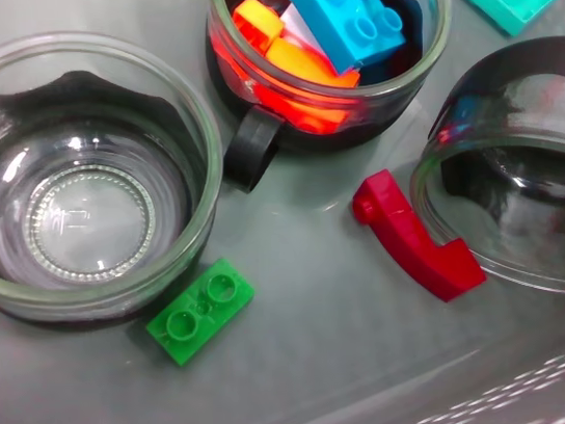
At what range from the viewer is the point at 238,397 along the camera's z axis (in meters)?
0.19

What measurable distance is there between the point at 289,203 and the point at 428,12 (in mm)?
79

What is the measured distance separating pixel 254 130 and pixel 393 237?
0.197 ft

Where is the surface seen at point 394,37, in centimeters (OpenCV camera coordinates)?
(3.8, -6.0, 21.9)

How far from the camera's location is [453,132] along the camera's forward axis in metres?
0.18

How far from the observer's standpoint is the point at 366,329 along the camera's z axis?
20.8 centimetres

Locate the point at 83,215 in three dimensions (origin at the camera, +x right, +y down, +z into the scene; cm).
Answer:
(-6.3, 0.1, 20.1)

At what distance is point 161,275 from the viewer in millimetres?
159

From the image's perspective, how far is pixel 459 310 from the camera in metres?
0.22

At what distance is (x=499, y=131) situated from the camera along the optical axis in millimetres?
170

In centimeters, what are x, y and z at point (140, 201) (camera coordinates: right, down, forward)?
(-4.6, -0.4, 20.6)

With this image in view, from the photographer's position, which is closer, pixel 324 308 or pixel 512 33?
pixel 324 308

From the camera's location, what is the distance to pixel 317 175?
8.91 inches

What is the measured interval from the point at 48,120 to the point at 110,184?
0.03m

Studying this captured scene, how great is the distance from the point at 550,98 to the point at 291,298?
9.8 cm

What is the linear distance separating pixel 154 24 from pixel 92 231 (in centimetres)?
8.6

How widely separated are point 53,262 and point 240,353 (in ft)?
0.21

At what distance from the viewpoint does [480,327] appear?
0.705ft

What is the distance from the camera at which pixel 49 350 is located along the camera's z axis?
19.0 cm

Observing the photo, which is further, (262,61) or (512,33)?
(512,33)
